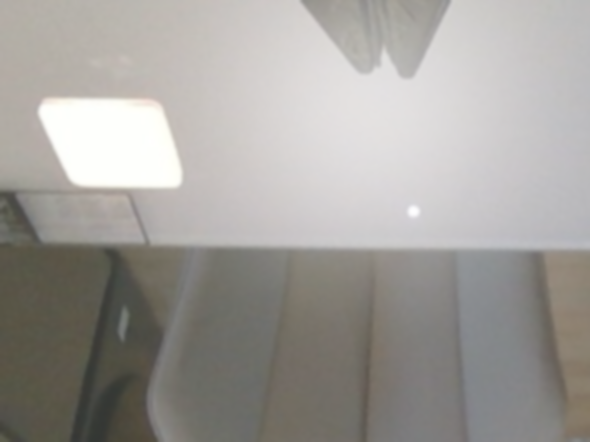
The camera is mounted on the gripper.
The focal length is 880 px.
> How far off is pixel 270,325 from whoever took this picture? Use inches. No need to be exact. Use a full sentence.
Along the camera's viewing axis, pixel 270,325 is 41in out.
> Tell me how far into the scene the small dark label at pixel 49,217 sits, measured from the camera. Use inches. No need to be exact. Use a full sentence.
The distance from the camera to the small dark label at pixel 49,217 is 32in.
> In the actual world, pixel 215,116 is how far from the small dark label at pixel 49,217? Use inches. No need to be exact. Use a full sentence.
The distance separating pixel 215,116 and the small dark label at pixel 49,217 is roughly 8in.
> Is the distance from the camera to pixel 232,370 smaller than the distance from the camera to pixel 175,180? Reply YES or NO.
NO
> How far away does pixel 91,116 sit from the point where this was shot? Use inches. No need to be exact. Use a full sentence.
Judging by eye, pixel 91,116 is 27in from the camera.
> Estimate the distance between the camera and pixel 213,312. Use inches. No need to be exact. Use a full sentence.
Judging by eye, pixel 213,312 is 40in from the camera.
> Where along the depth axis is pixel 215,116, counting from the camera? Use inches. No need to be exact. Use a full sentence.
From the lens, pixel 215,116 is about 27in away.
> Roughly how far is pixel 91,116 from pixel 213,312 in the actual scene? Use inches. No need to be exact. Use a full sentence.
The direct distance between pixel 91,116 and pixel 213,312 works out to 15in.
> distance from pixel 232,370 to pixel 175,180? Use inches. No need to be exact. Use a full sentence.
The direct distance between pixel 232,370 and pixel 175,180 works out to 13in.
